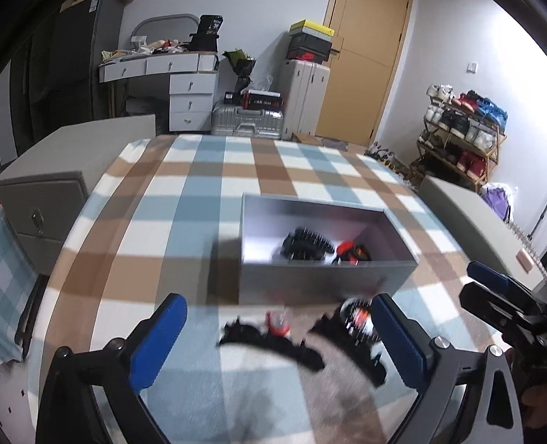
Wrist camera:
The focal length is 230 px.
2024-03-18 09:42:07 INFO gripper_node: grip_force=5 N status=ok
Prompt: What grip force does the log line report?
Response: 5 N

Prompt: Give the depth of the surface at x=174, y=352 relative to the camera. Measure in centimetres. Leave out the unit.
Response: 15.3

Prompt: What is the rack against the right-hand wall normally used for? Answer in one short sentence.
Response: It is used for storing shoes.

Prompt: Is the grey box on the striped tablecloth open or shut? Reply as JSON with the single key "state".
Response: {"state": "open"}

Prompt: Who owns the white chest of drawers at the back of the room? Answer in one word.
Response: Unknown

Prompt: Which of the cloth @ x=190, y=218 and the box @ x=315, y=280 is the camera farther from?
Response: cloth

